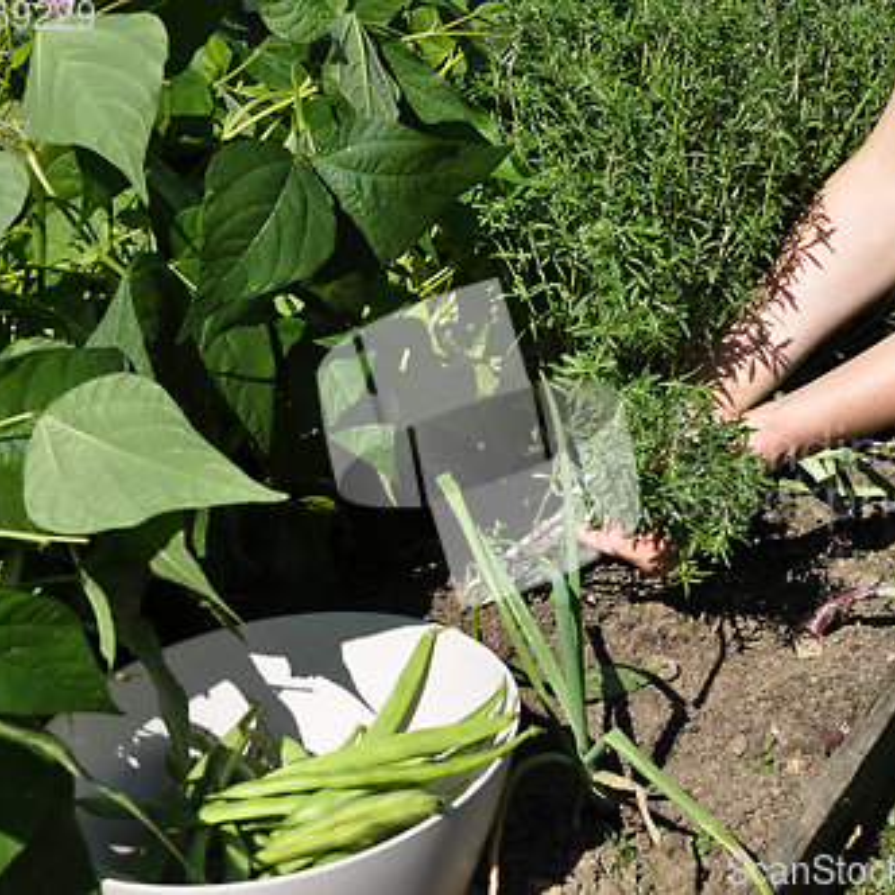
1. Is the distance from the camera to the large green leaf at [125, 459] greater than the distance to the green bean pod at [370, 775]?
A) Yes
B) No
B
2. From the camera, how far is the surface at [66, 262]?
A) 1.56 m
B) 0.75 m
B
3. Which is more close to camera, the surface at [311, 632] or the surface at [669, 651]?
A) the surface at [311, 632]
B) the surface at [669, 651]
A
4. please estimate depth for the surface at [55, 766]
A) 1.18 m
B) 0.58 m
B
